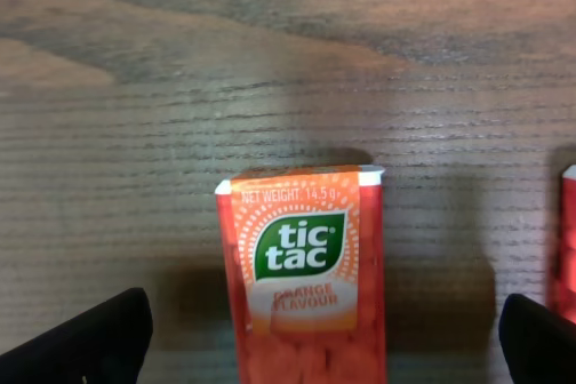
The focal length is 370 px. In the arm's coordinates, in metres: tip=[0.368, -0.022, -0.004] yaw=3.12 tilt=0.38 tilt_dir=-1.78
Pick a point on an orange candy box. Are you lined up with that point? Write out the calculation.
Orange candy box: at (302, 276)
Where the gripper would land: (318, 316)
Gap right in the image ~ -0.004 m
Gap up in the image ~ 0.014 m
Image right, in the arm's axes = (cos(yaw), sin(yaw)) = (cos(3.12), sin(3.12)) = (-1.000, 0.022)
Image up, in the arm's axes = (-sin(yaw), cos(yaw)) = (-0.022, -1.000)
Move = gap right * image right + gap up * image up = -0.004 * (-1.000, 0.022) + 0.014 * (-0.022, -1.000) = (0.004, -0.014) m
New position = tip + move = (0.368, -0.022) + (0.004, -0.014) = (0.372, -0.036) m
Distance to move = sqrt(0.004**2 + (-0.014)**2) = 0.015 m
Lined up (within 0.02 m)? 0.015 < 0.02, so yes
